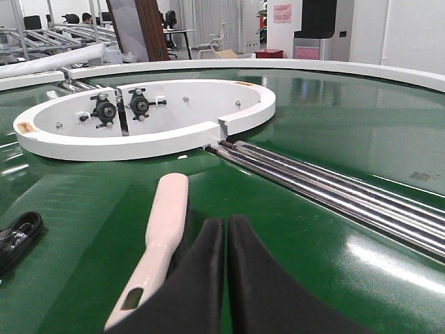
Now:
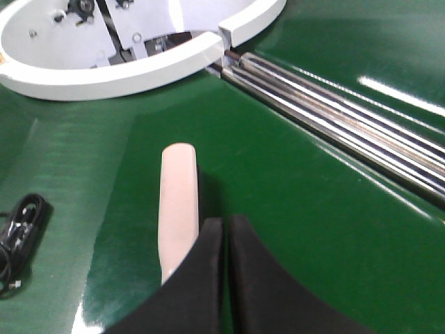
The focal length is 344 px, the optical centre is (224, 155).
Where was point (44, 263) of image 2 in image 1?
[29, 268]
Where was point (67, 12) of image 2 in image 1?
[92, 115]
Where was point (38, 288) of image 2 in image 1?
[18, 286]
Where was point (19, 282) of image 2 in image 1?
[0, 281]
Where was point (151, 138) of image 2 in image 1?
[149, 188]
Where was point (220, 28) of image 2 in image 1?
[218, 120]
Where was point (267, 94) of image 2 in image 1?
[254, 165]
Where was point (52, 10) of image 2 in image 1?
[79, 112]
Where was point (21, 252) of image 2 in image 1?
[10, 255]
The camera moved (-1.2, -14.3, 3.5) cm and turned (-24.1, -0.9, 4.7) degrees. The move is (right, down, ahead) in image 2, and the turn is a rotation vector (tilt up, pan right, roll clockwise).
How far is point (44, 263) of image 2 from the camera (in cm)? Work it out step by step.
Match in image 1: (29, 268)
Lens distortion: small
Corrected for the turn = (29, 268) rotated by (24.1, 0.9, -4.7) degrees = (50, 134)
Parallax in y = 134 - 263 = -129 px
Pixels from centre = 134 - 155 = -21 px
Depth = (focal length * move down - pixels from centre * move ahead) / parallax = (344 * (-14.3) - (-21) * 3.5) / (-129) = (-4919.2 - (-73.5)) / (-129) = -4845.7 / (-129) = 37.6 cm
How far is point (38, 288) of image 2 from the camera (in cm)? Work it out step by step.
Match in image 1: (18, 286)
Lens distortion: small
Corrected for the turn = (18, 286) rotated by (24.1, 0.9, -4.7) degrees = (45, 150)
Parallax in y = 150 - 288 = -138 px
Pixels from centre = 150 - 155 = -5 px
Depth = (focal length * move down - pixels from centre * move ahead) / parallax = (344 * (-14.3) - (-5) * 3.5) / (-138) = (-4919.2 - (-17.5)) / (-138) = -4901.7 / (-138) = 35.5 cm
